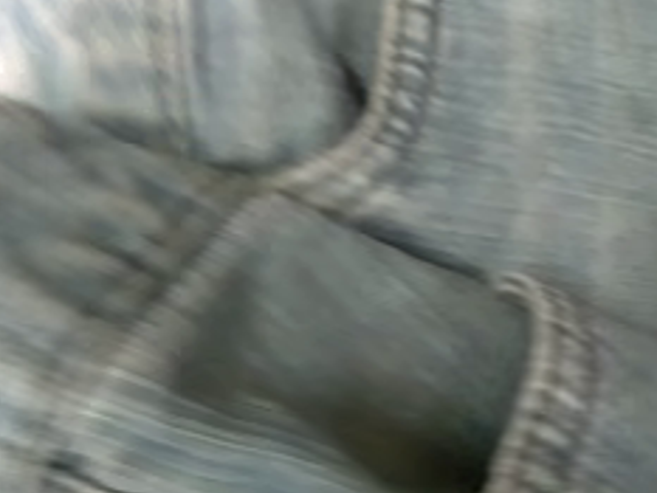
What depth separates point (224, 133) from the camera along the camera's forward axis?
17.1 centimetres

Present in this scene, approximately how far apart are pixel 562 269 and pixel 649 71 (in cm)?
4.6

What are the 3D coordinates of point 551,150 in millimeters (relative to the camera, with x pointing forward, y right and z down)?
(190, 47, -20)

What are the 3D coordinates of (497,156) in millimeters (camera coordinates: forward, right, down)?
(189, 36, -19)

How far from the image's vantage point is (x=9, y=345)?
0.119m

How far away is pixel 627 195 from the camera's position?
0.191 m

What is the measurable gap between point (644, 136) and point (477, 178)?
3.7cm

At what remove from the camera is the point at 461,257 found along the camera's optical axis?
0.192 metres

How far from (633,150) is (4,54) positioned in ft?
0.402

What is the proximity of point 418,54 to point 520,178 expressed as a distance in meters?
0.033

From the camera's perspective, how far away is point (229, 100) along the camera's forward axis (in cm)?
17.0

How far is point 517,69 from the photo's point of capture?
188mm

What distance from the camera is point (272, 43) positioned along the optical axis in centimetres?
17.2

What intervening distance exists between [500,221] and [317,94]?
0.154 ft

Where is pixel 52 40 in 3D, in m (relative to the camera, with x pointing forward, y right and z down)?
(0.165, -0.046, -0.035)

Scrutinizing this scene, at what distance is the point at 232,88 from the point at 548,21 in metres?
0.067

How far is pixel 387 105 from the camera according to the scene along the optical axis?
185 mm

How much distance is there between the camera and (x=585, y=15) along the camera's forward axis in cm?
18.7
